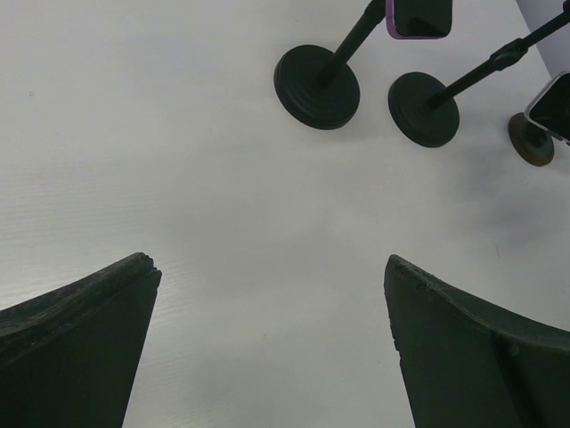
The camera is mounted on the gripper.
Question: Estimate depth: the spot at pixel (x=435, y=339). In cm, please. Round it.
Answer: 10

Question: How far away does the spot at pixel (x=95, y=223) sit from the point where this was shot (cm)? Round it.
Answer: 34

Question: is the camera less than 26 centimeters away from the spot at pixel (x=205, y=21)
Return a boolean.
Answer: false

